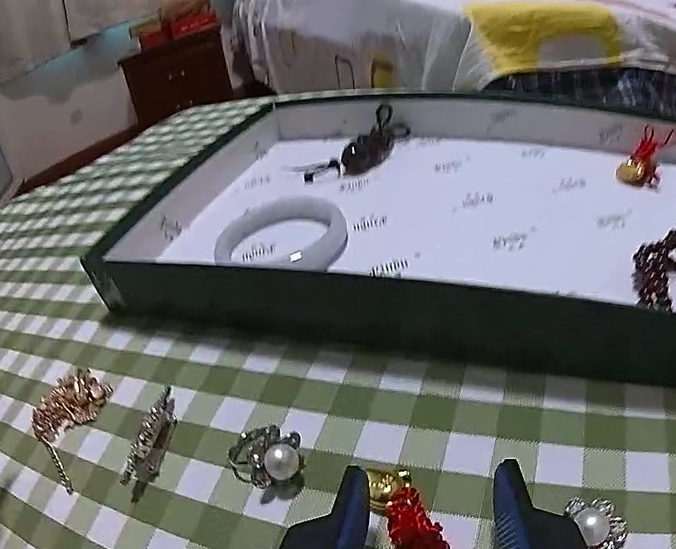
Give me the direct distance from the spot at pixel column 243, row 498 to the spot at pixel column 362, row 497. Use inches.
2.3 in
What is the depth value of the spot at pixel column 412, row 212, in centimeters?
25.9 cm
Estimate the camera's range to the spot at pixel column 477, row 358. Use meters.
0.168 m
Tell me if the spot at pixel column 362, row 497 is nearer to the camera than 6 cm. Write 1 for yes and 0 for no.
0
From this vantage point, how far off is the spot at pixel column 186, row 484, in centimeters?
15.3 cm
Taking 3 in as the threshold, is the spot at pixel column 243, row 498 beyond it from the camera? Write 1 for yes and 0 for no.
1
